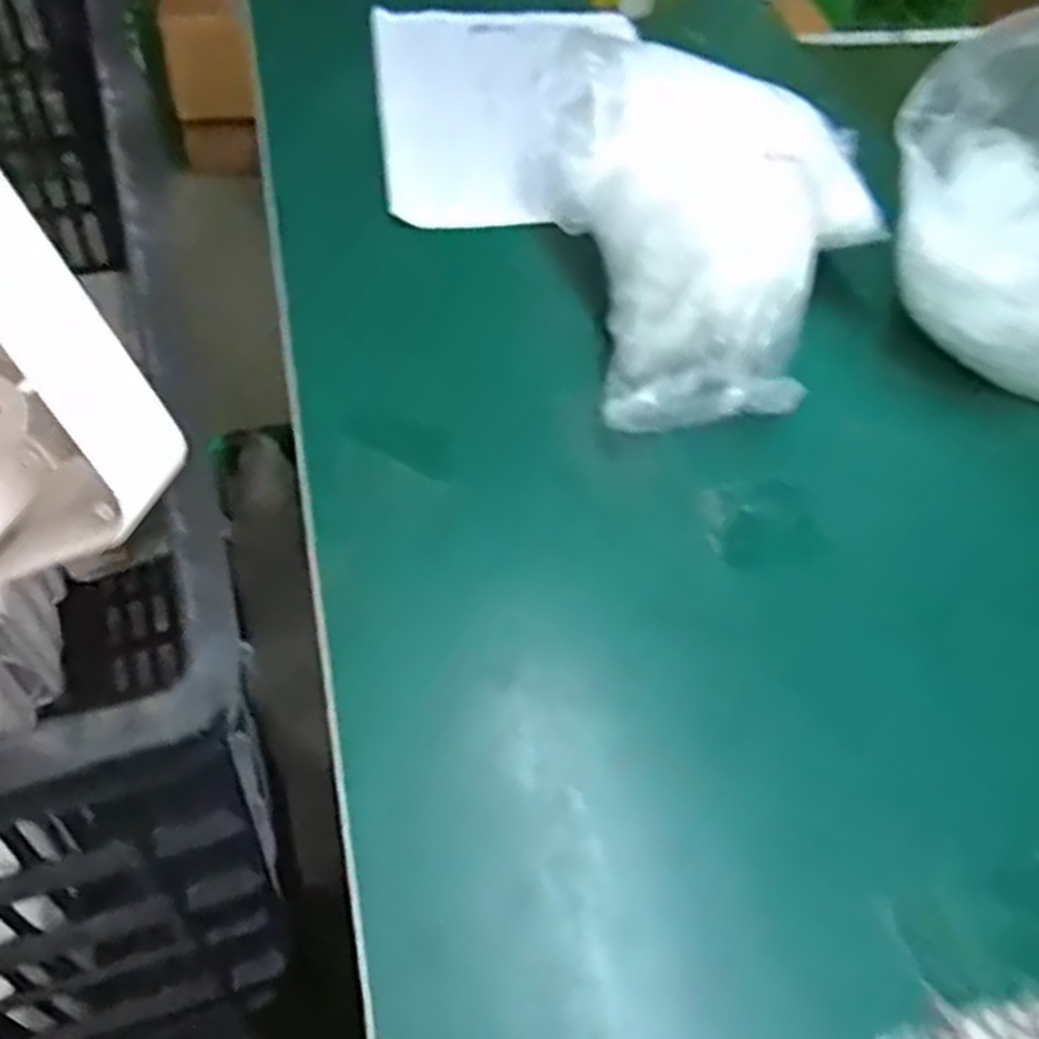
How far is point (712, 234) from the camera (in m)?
0.483
